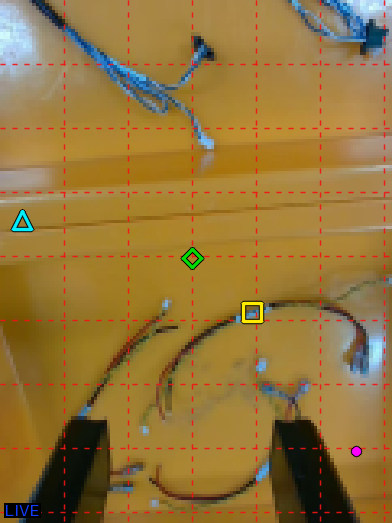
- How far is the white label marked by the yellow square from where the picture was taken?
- 24.4 cm.
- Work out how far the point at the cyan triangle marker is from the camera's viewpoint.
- 15.4 cm.
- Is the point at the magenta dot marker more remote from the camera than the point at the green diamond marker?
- Yes.
